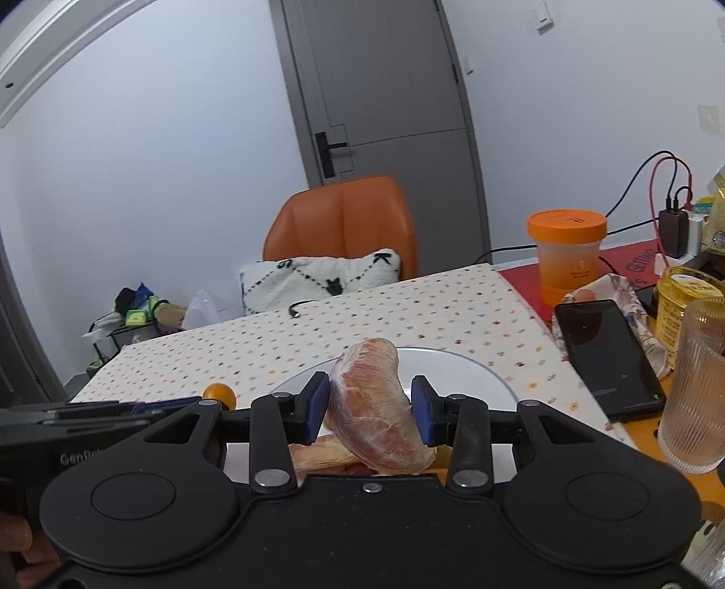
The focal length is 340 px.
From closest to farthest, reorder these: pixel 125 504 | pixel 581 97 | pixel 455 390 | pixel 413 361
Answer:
1. pixel 125 504
2. pixel 455 390
3. pixel 413 361
4. pixel 581 97

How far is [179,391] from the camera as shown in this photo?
0.38 m

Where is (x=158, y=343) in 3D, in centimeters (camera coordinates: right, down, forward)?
(-40.1, 8.3, 53.9)

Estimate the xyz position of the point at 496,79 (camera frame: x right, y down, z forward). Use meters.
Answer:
(0.518, -0.919, 1.132)

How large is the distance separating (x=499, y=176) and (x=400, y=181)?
0.50 meters

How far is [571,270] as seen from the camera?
1.120 ft

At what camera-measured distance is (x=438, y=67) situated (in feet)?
4.68

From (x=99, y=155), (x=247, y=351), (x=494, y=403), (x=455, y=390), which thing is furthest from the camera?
(x=99, y=155)

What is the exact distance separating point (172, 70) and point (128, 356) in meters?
1.71

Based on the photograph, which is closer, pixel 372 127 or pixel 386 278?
pixel 386 278

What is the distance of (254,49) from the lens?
1.32 meters

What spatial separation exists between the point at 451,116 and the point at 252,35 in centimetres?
115.0

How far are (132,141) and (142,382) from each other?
177.3 centimetres

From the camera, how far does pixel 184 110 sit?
1.41 m

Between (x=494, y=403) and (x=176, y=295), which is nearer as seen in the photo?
(x=494, y=403)

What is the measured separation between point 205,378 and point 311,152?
144.2cm

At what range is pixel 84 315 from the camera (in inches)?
69.57

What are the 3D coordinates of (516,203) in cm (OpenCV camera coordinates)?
(62.7, -42.0, 134.6)

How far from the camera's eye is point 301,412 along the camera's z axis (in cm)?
9.7

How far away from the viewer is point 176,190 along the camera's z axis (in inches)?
61.81

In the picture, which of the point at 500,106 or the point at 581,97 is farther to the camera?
the point at 500,106

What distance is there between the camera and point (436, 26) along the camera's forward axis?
1.33 meters

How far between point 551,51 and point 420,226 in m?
1.14
